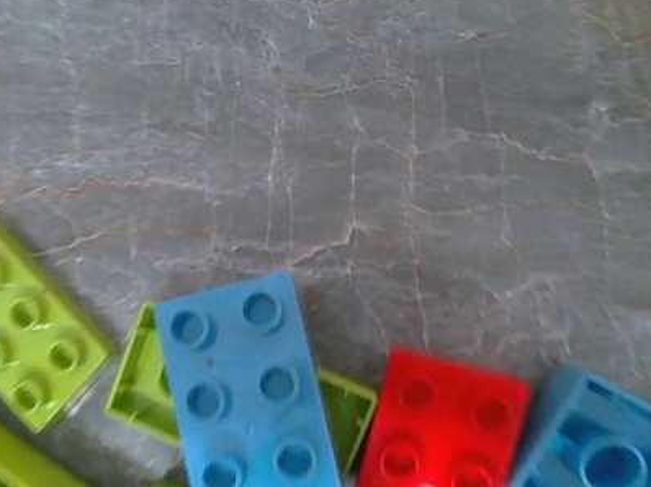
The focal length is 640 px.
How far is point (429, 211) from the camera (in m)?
0.16
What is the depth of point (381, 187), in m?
0.16
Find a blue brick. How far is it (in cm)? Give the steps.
Position in the image: (254, 428)
Endpoints: (184, 449), (326, 417)
Apparent size = √((326 - 184)² + (449 - 417)²) = 146 px
Real size ≈ 3.2 cm
Distance = focal length × real size / apparent size = 640 × 3.2 / 146 = 14.0 cm
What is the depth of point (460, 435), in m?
0.14
